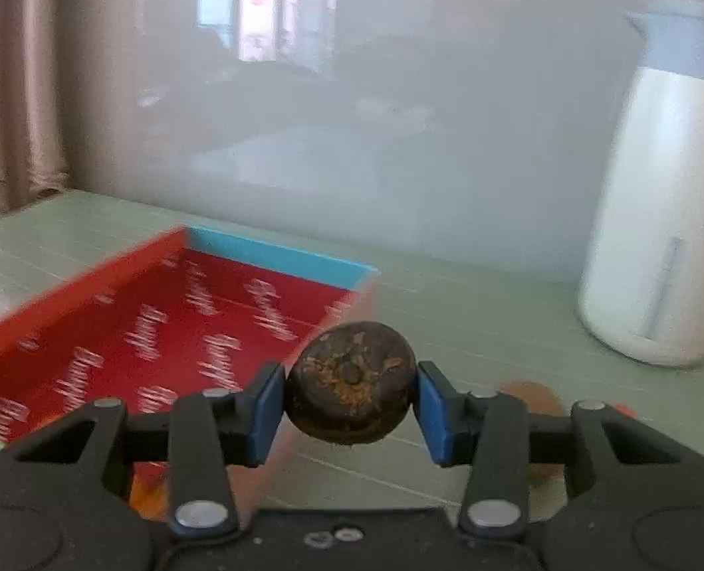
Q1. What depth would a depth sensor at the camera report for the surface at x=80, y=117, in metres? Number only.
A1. 0.654

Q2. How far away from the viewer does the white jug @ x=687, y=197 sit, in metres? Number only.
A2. 0.270

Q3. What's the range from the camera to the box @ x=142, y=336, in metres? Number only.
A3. 0.334

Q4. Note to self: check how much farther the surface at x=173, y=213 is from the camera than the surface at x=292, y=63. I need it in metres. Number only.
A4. 0.080

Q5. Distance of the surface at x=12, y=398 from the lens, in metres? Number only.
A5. 0.246

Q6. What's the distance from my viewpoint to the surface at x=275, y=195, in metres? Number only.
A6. 0.558

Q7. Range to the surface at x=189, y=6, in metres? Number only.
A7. 0.511

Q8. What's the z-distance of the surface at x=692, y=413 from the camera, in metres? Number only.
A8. 0.270

